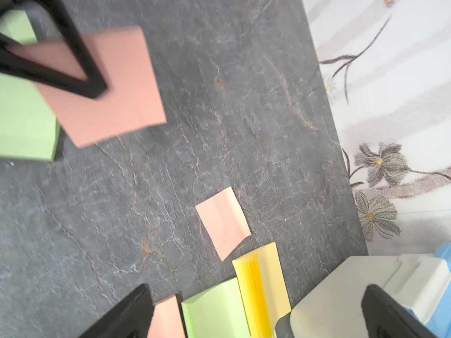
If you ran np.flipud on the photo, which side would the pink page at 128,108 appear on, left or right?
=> Left
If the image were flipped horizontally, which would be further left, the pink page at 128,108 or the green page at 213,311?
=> The green page
